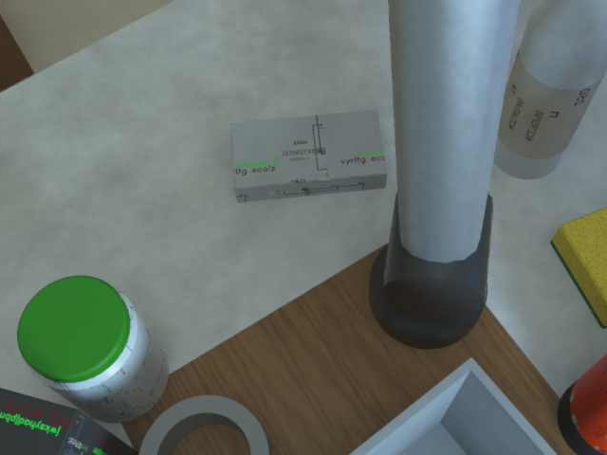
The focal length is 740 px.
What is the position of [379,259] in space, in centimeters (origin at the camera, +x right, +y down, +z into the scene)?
(7.0, 2.9, 67.4)

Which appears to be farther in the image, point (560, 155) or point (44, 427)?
point (560, 155)

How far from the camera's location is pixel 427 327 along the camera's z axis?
2.109 feet

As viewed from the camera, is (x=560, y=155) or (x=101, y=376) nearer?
(x=101, y=376)

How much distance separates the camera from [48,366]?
53.1 cm

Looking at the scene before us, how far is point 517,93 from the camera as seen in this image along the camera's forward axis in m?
0.652

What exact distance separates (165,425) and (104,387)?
72mm

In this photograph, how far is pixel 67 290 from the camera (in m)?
0.557

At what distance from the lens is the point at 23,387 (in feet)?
2.203

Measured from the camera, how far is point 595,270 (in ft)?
2.156

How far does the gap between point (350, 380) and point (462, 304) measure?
0.458ft

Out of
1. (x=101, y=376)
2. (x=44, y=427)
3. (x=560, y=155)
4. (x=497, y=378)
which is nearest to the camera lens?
(x=44, y=427)

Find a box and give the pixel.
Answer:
[307, 155]

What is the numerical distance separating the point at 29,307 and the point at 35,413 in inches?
4.22

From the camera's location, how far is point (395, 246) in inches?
22.72

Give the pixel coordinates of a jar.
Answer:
(93, 349)

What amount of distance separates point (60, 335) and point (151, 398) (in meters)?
0.127

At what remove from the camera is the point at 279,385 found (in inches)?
26.03

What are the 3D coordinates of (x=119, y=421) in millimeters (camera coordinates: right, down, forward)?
(-158, 167, 642)
